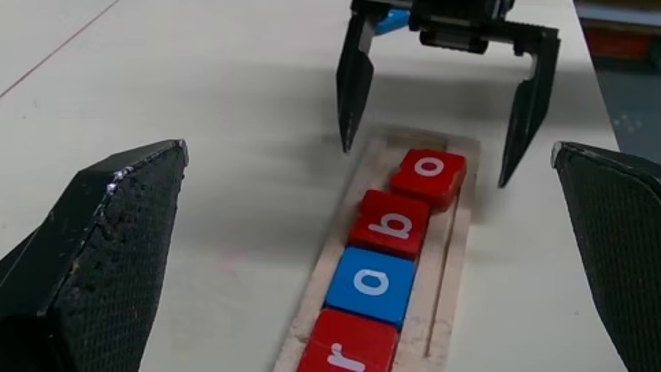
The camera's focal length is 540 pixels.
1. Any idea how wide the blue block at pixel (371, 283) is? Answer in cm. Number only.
3.2
